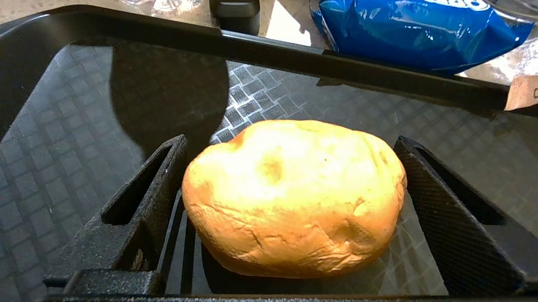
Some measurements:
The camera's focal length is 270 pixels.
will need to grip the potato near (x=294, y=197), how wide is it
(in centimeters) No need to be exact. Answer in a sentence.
The potato near (x=294, y=197) is roughly 7 centimeters across.
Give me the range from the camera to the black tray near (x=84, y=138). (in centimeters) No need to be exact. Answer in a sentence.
The range from the camera to the black tray near (x=84, y=138) is 14 centimeters.
